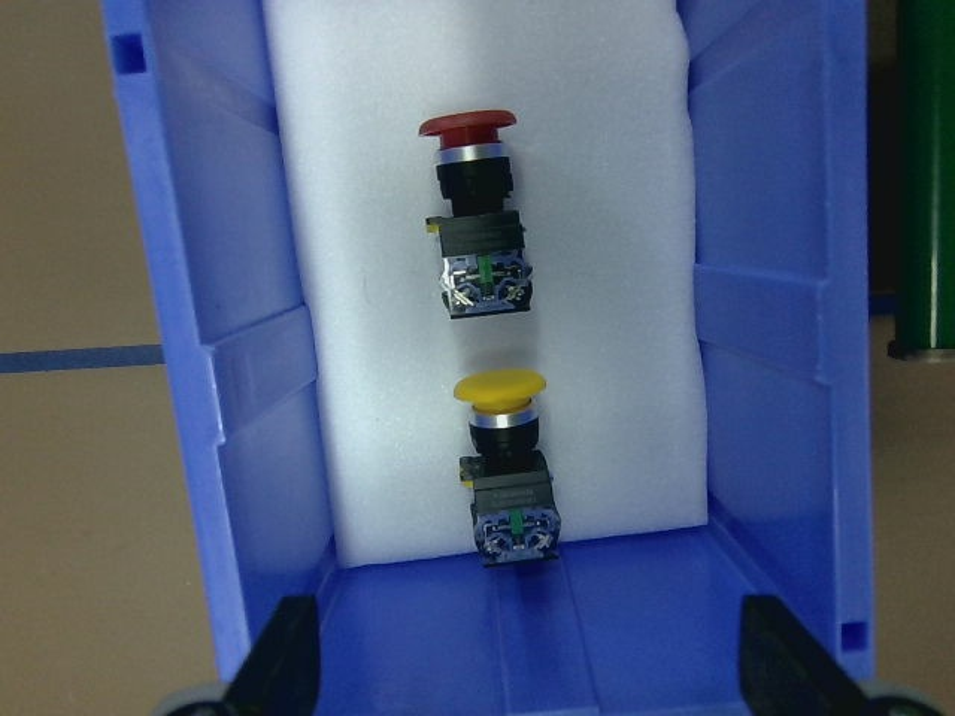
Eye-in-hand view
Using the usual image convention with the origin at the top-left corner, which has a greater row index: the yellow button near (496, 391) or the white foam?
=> The yellow button
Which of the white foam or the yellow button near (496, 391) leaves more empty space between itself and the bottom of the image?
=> The white foam
